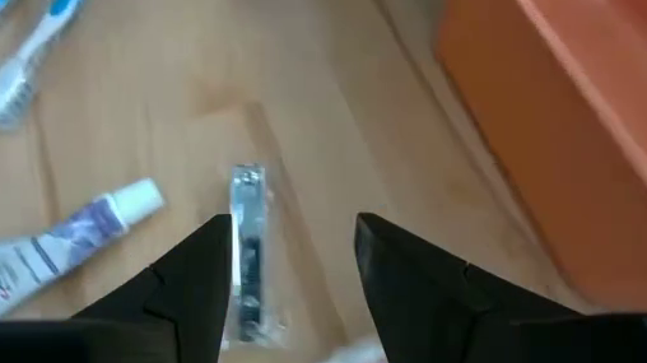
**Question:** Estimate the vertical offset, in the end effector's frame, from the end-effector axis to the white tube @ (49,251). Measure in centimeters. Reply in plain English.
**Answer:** Should be 4.0 centimeters down.

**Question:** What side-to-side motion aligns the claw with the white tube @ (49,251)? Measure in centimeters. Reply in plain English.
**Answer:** 10.3 centimeters to the left.

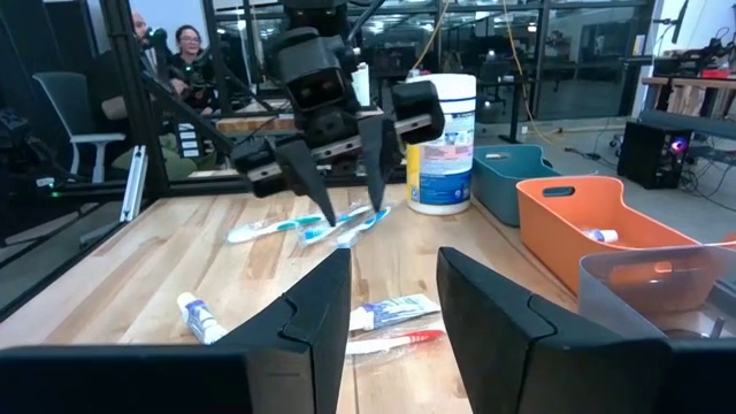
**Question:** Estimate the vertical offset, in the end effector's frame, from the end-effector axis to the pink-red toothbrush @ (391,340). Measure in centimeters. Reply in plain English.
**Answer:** Should be 17.9 centimeters down.

